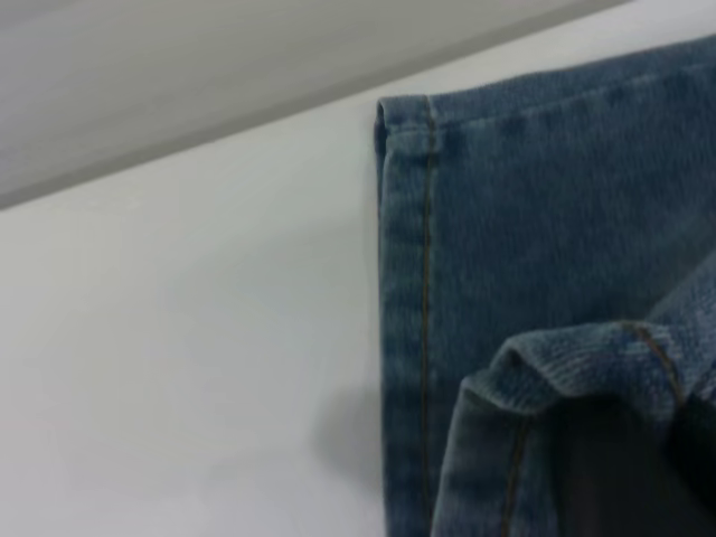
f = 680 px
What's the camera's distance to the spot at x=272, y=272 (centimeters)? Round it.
25
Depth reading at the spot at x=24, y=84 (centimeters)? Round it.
29
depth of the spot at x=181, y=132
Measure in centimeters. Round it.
28
